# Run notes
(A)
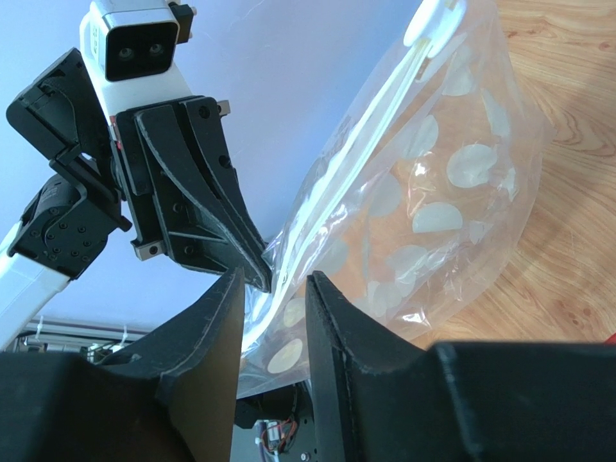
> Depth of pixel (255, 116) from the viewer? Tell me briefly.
Pixel (255, 116) appears at a camera distance of 65.1 centimeters.
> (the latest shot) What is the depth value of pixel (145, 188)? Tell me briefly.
Along the camera's viewing axis, pixel (145, 188) is 24.4 centimeters out.
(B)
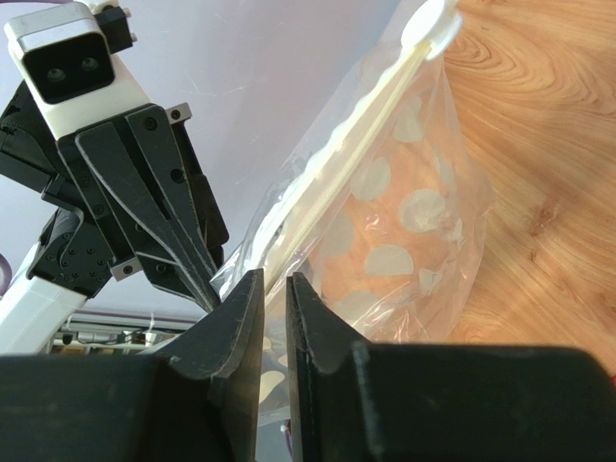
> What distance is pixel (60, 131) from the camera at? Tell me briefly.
From the lens, pixel (60, 131) is about 22.0 centimeters away.
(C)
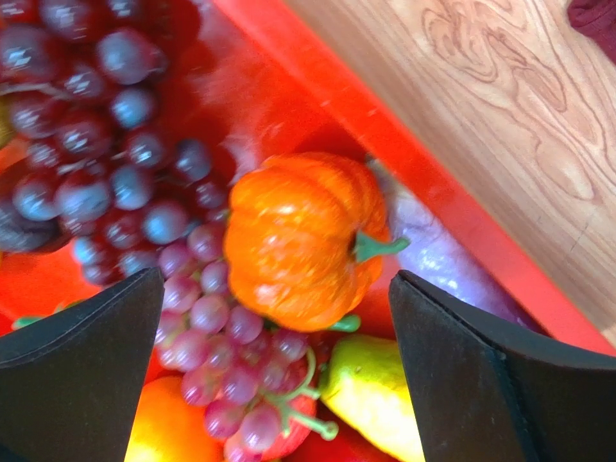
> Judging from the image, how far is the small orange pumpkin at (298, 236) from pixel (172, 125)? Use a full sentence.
The small orange pumpkin at (298, 236) and pixel (172, 125) are 10.2 centimeters apart.
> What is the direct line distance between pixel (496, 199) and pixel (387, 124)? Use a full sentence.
A string stretched from pixel (496, 199) to pixel (387, 124) would measure 12.2 centimeters.
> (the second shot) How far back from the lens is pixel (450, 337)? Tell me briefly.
The distance from the camera to pixel (450, 337) is 41.6 centimeters.
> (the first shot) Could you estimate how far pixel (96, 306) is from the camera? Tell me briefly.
Pixel (96, 306) is at a depth of 79.0 centimeters.
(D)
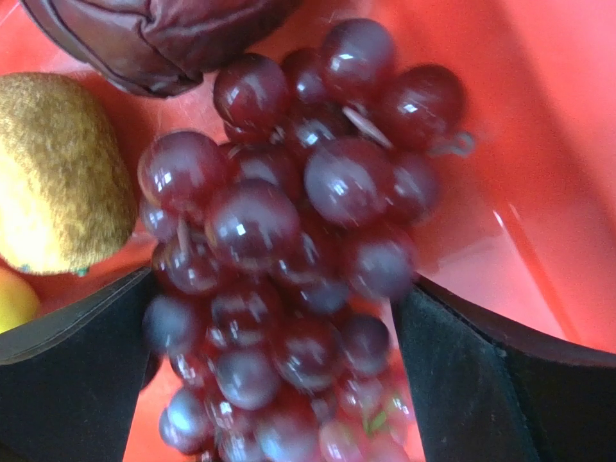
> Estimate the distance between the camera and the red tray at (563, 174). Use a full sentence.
From where the picture was taken, the red tray at (563, 174) is about 14.3 centimeters away.
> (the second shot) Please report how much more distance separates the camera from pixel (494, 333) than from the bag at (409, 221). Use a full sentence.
Measured from the camera, pixel (494, 333) sits behind the bag at (409, 221) by 20.0 centimeters.
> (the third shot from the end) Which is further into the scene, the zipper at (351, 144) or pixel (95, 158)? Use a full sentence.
Of the pair the zipper at (351, 144) and pixel (95, 158), the one farther out is pixel (95, 158).
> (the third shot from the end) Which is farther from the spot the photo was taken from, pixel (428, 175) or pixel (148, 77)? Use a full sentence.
Given pixel (428, 175) and pixel (148, 77), the farther one from the lens is pixel (148, 77).
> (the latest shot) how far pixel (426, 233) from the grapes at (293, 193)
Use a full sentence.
A string stretched from pixel (426, 233) to the grapes at (293, 193) would measure 6.7 centimeters.
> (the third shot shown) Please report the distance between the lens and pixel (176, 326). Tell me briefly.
The scene depth at pixel (176, 326) is 18.8 centimeters.
